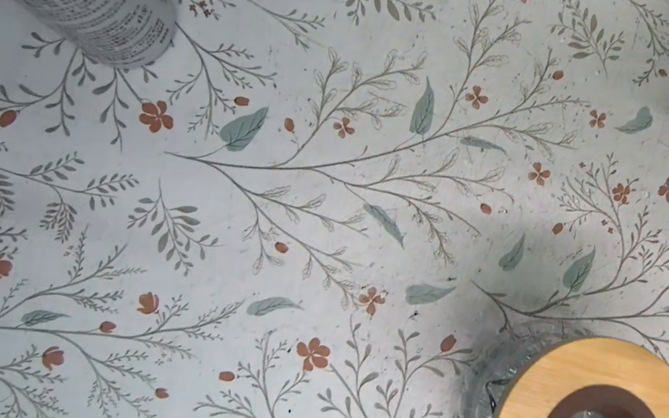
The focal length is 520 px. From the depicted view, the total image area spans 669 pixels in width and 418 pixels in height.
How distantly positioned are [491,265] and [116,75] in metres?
0.251

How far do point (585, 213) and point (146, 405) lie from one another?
29.0 centimetres

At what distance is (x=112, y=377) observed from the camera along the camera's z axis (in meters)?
0.348

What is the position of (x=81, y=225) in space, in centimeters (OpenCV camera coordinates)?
(-13.9, 1.2, 36.3)

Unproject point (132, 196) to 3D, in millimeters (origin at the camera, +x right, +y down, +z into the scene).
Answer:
(-112, -5, 361)

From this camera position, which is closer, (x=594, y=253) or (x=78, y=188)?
(x=594, y=253)

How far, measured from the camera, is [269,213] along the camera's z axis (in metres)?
0.347

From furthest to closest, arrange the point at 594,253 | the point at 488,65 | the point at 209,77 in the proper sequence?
the point at 209,77 > the point at 488,65 > the point at 594,253

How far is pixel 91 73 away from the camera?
374 mm

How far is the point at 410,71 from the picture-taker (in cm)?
34.6

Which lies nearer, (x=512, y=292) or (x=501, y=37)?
(x=512, y=292)

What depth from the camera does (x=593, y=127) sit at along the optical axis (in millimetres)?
323

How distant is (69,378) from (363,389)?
16.6cm

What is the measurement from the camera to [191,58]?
14.46 inches

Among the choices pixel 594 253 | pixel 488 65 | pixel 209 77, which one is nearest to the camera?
pixel 594 253

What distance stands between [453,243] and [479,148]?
2.39 inches

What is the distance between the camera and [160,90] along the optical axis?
1.205 feet

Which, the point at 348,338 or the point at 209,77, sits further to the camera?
the point at 209,77

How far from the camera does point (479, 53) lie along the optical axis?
1.118 feet

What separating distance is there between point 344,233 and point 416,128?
0.078 metres

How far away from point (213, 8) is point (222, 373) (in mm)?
210

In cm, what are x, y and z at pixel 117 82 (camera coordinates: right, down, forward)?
(-12.1, -6.8, 37.1)

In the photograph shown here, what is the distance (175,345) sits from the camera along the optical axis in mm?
345
